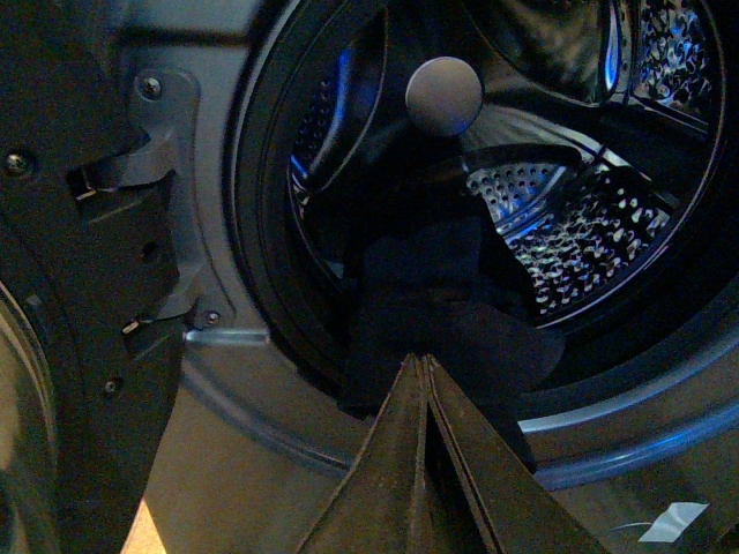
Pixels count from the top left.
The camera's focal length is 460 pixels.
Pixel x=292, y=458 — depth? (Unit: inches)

about 14.8 in

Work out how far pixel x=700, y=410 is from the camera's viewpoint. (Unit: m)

about 0.382 m

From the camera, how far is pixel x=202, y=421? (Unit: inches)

about 13.7 in

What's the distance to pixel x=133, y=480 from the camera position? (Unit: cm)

about 26.9 cm

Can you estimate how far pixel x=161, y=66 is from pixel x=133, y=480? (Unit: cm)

about 22.9 cm

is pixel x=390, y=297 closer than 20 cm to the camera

no

